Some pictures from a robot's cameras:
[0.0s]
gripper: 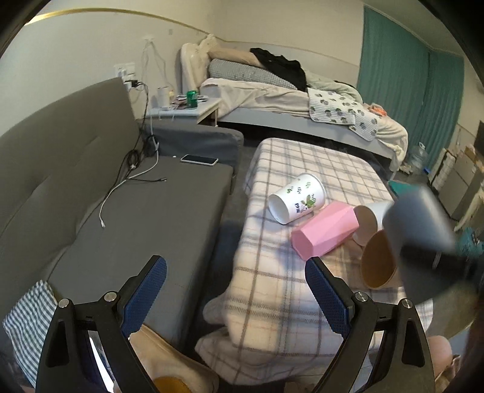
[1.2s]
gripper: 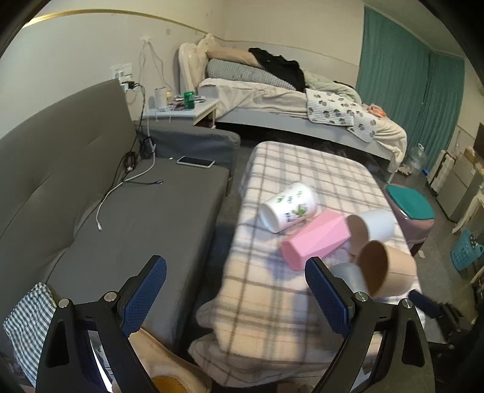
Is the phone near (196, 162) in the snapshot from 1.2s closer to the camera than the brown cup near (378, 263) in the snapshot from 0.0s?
Nope
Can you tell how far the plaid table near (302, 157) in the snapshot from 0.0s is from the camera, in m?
0.493 m
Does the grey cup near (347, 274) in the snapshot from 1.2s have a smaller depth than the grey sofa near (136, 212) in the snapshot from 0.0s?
Yep
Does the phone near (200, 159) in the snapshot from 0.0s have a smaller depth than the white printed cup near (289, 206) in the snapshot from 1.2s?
Nope
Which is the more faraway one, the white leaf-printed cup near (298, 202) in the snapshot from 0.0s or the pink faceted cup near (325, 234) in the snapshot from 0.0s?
The white leaf-printed cup
